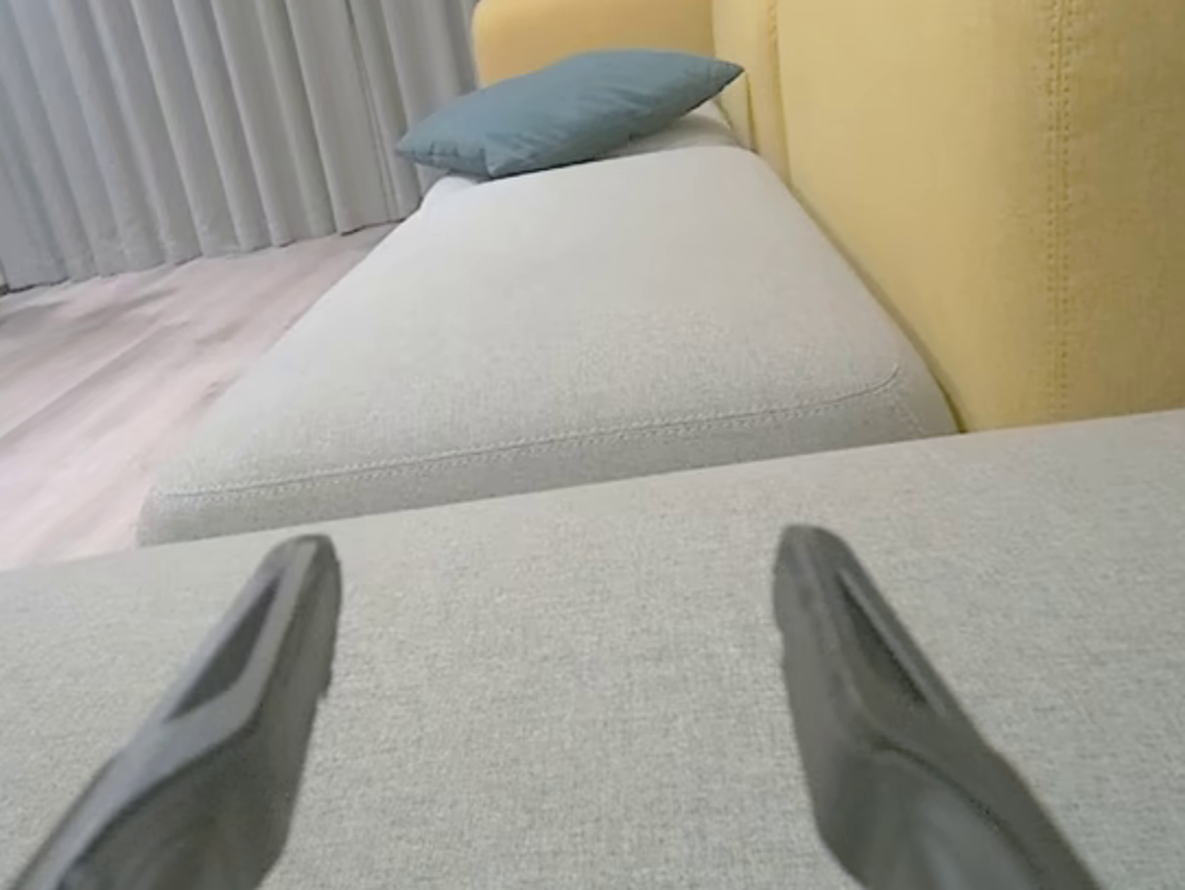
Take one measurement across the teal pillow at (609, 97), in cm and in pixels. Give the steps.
Real size ≈ 51.6 cm
Endpoints: (426, 163), (718, 59)
Size in the image = √((718 - 426)² + (163 - 59)²) = 310 px
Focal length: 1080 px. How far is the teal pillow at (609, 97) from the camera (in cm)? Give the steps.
Depth = focal length · real size / size in the image = 1080 · 51.6 / 310 = 179.8 cm
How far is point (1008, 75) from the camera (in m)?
0.559
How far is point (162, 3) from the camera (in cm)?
366.4
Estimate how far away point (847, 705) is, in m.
0.085
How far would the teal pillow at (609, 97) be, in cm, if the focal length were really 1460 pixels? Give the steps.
Depth = focal length · real size / size in the image = 1460 · 51.6 / 310 = 243.0 cm
